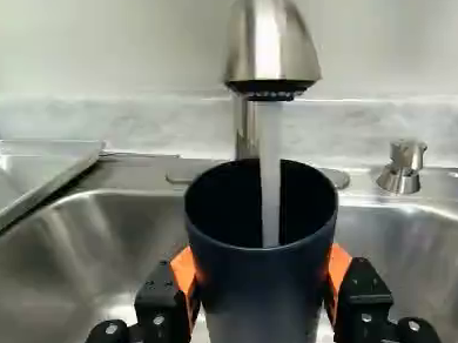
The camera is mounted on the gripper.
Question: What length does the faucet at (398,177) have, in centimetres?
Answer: Maybe 7.0 centimeters.

